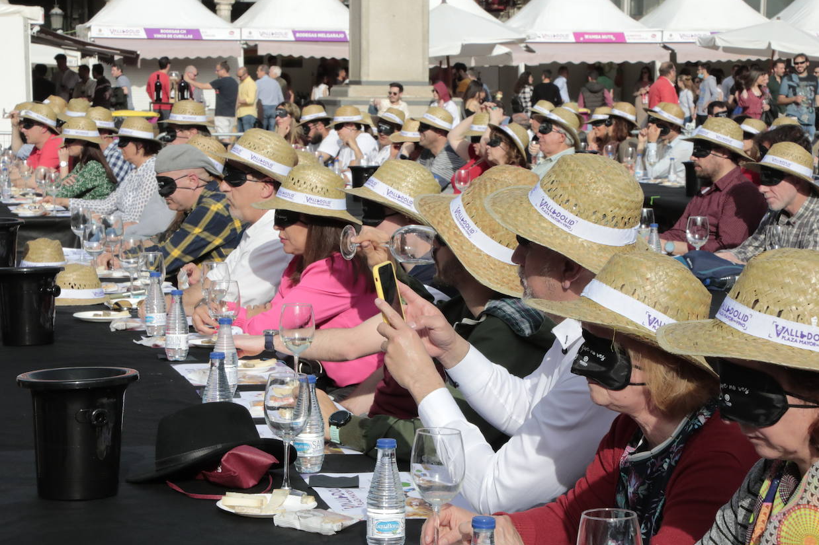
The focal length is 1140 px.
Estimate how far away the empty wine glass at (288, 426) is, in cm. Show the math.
Endpoints: (286, 371), (286, 490)
Physical size ≈ 27.3 cm
Apparent size = 490 - 371 = 119 px
Depth = focal length · physical size / apparent size = 1140 · 27.3 / 119 = 261.5 cm
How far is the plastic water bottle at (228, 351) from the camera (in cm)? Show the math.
Endpoints: (220, 317), (233, 397)
Physical size ≈ 27.8 cm
Apparent size = √((233 - 220)² + (397 - 317)²) = 81 px
Depth = focal length · physical size / apparent size = 1140 · 27.8 / 81 = 391.3 cm
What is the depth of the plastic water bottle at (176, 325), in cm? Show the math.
Endpoints: (176, 289), (176, 361)
Physical size ≈ 26.2 cm
Apparent size = 361 - 289 = 72 px
Depth = focal length · physical size / apparent size = 1140 · 26.2 / 72 = 414.8 cm
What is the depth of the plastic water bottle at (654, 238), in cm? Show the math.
Endpoints: (651, 223), (657, 252)
Physical size ≈ 17.9 cm
Apparent size = √((657 - 651)² + (252 - 223)²) = 30 px
Depth = focal length · physical size / apparent size = 1140 · 17.9 / 30 = 680.2 cm
